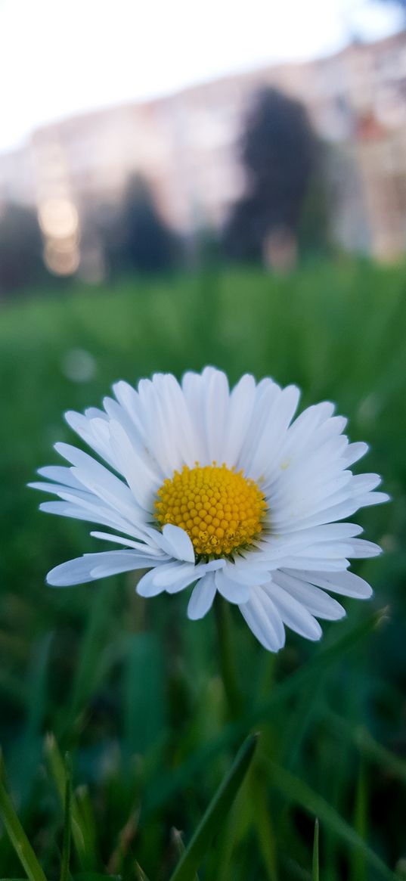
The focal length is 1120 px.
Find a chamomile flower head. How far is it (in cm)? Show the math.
Pixel: (218, 500)
Edge pixels: (57, 447), (377, 550)
Size in the image = sqrt((377 - 57)**2 + (550 - 447)**2) = 336 px
True size ~ 2.4 cm
Distance from the camera = focal length * true size / size in the image = 1120 * 2.4 / 336 = 8.0 cm
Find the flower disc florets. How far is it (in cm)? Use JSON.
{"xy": [212, 507], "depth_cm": 8.0}
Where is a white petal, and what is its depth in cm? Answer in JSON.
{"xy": [91, 565], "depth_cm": 7.1}
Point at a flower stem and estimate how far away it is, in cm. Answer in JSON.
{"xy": [227, 659], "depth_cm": 7.8}
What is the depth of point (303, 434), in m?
0.080
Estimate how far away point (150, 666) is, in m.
0.111
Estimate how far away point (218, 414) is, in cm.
8.6
